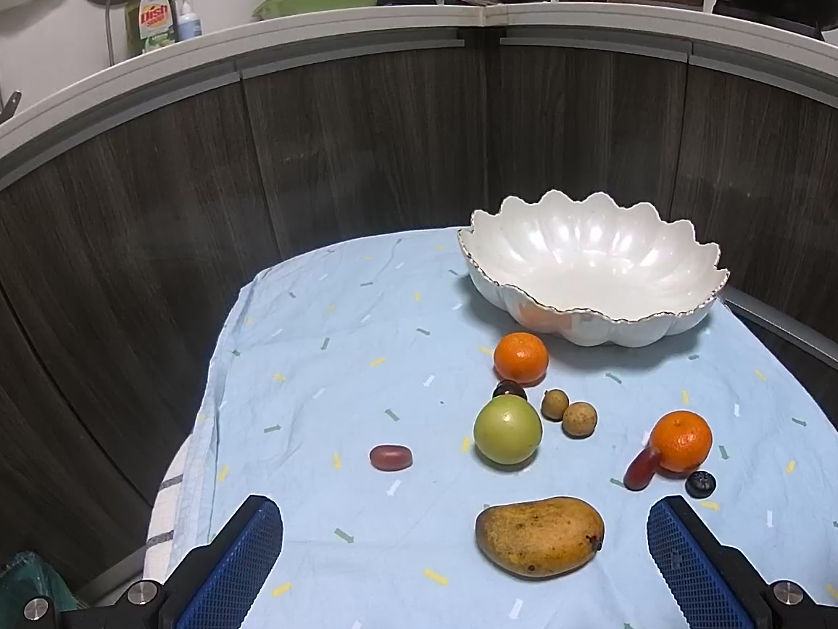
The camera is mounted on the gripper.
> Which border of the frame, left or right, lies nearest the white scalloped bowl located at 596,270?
right
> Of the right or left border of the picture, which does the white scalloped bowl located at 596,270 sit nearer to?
right
